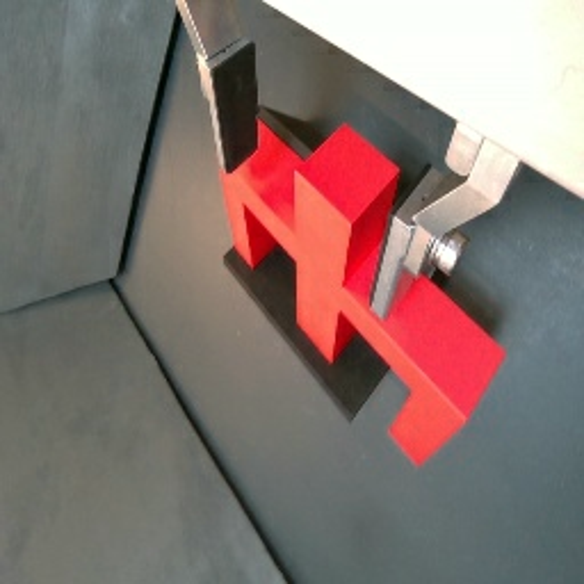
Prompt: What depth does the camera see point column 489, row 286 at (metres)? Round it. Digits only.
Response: 0.19

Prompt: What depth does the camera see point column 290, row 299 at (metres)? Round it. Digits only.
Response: 0.24

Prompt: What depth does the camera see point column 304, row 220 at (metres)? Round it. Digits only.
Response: 0.16

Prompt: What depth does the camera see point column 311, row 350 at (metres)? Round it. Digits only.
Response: 0.22

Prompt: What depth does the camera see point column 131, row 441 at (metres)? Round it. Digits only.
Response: 0.34

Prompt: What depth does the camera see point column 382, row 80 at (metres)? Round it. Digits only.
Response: 0.21

